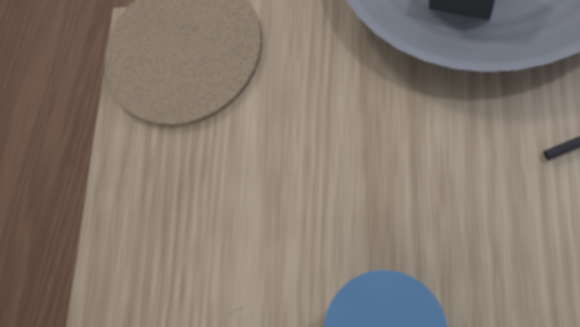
Identify the one closer to the camera: pixel x=360, y=312 or the coaster at x=183, y=51. Answer in a sentence.

The nearer one is pixel x=360, y=312.

Relative to the camera, is pixel x=240, y=160 farther off than pixel x=572, y=227? Return a boolean.

true

How far is pixel x=371, y=140 from where the picture was taken, in centimetres? Tell me briefly.

27.1 centimeters from the camera.

Which is at a greater distance from the camera, pixel x=154, y=219 or pixel x=571, y=206? Answer in a sentence.

Pixel x=154, y=219 is more distant.

Can you measure pixel x=154, y=219 to the coaster at x=183, y=51, in centimetres? Tell me briefly.

About 9.5 centimeters.

distance from pixel x=360, y=312 to pixel x=572, y=227, in centimetres? Tell me briefly.

approx 11.0 centimeters

From this vantage point, how far off is pixel x=454, y=208, in centimetres? Answer in a sentence.

Pixel x=454, y=208 sits about 25.1 centimeters away.

